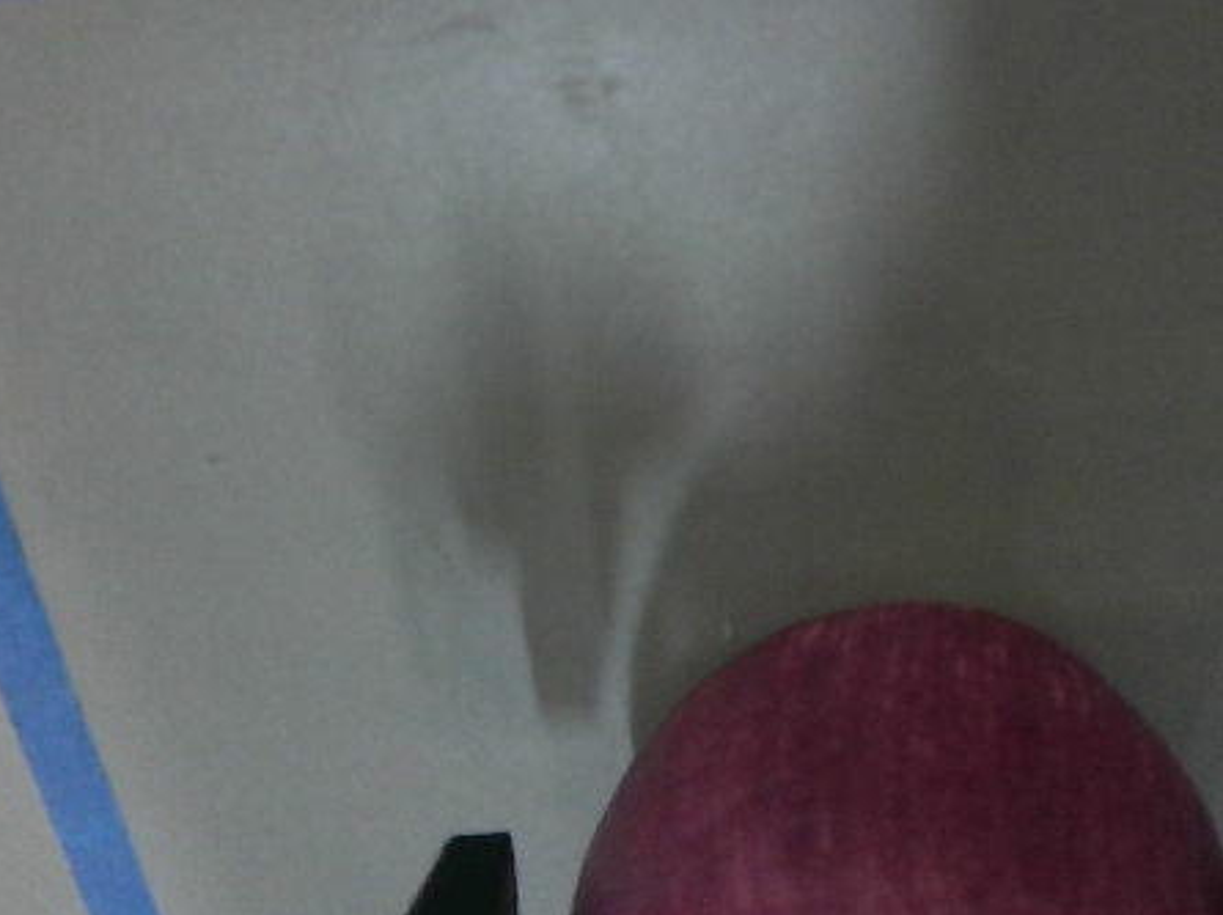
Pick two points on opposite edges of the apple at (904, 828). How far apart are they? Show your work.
Physical span ~ 6.3 cm
Edge pixels: (600, 828), (1210, 828)
Span in the image = 1210 - 600 = 610 px
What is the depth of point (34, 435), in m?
0.15
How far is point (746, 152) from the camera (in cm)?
13.3
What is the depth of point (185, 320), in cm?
14.1
